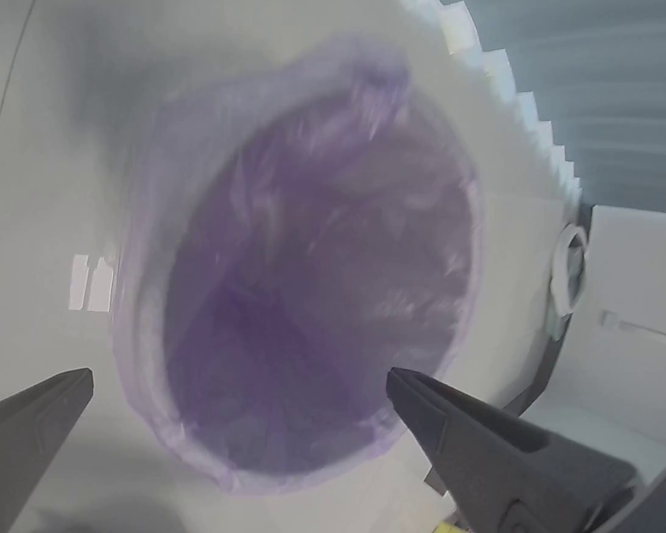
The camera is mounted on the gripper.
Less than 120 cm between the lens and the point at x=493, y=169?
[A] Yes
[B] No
A
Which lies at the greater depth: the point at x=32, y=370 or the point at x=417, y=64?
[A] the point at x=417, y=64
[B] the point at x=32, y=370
A
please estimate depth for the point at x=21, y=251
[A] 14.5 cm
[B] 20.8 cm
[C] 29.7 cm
B
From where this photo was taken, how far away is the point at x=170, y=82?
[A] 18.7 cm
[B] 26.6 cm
B
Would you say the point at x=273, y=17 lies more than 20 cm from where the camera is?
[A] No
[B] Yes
B
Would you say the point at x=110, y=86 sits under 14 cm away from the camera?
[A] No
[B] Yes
A
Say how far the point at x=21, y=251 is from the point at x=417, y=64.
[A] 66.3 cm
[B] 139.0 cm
A
